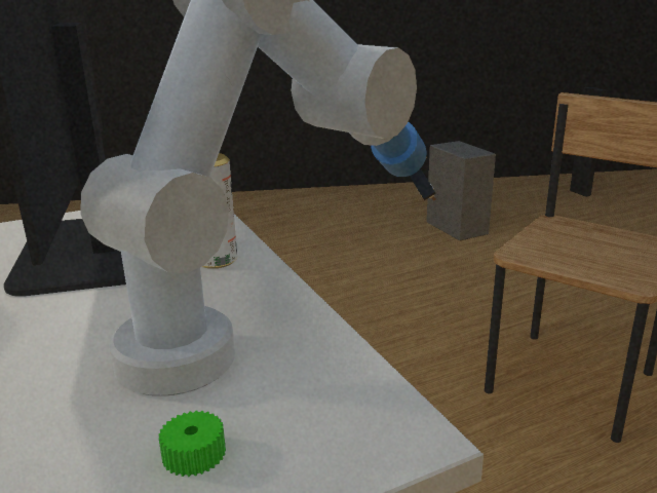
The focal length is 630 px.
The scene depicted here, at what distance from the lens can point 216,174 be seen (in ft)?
2.40

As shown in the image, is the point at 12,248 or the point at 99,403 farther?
the point at 12,248

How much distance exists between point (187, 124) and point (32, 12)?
244mm

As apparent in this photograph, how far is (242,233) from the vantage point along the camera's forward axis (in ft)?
2.90

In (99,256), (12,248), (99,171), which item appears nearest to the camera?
(99,171)

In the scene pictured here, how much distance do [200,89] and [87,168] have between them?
318 millimetres

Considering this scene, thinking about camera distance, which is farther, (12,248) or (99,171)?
(12,248)

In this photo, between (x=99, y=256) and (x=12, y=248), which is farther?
(x=12, y=248)

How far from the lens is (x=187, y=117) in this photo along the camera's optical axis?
0.51 meters

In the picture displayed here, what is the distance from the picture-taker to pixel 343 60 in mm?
563

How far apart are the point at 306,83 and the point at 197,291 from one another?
0.692ft

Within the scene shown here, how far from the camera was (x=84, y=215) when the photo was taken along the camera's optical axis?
0.53m

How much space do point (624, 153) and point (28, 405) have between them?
173.4cm

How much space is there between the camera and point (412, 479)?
449mm

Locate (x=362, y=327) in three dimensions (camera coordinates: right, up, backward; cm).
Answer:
(12.6, -29.4, -228.9)

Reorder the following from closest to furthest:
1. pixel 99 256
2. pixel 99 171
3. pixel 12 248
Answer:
pixel 99 171 < pixel 99 256 < pixel 12 248

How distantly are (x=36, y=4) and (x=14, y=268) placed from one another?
307 millimetres

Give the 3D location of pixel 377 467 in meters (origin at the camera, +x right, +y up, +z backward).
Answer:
(0.036, -0.162, -0.461)

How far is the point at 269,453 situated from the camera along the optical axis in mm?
479

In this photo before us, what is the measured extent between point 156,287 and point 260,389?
0.412 ft

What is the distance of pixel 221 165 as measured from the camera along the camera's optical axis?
0.73 metres

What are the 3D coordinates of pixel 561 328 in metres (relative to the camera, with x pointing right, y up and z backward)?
(0.844, -0.296, -2.246)

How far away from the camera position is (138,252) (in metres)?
0.50
